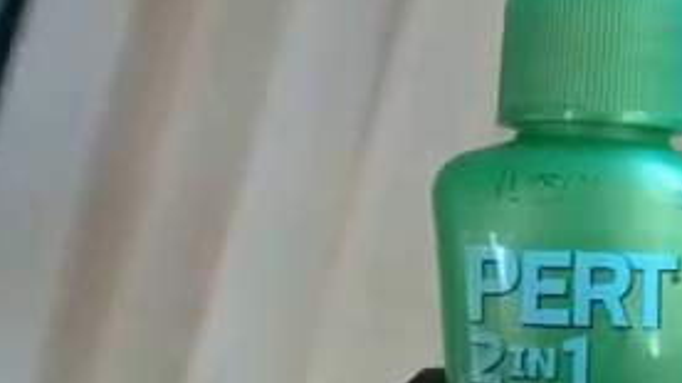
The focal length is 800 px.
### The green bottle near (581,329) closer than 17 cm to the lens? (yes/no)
yes

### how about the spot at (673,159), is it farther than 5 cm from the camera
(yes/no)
yes

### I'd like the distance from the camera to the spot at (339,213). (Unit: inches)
10.3 in or so.

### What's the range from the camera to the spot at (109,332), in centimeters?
30.8 cm, roughly.

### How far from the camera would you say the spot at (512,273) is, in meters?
About 0.078 m.

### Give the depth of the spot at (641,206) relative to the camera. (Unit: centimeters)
Its depth is about 7.4 cm.

